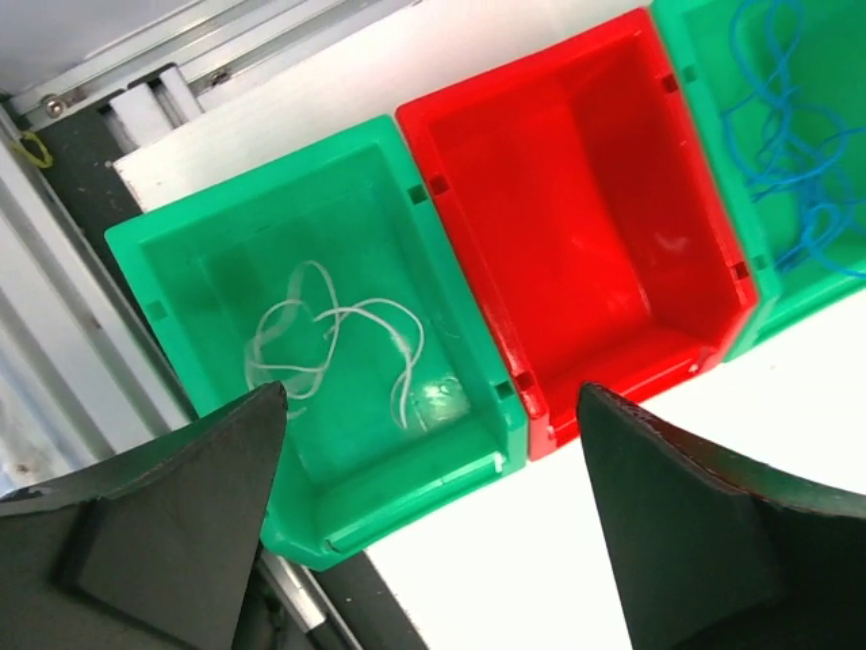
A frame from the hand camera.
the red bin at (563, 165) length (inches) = 6.8
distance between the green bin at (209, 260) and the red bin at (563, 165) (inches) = 7.8
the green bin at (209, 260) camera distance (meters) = 0.269
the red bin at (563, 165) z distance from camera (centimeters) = 29.7
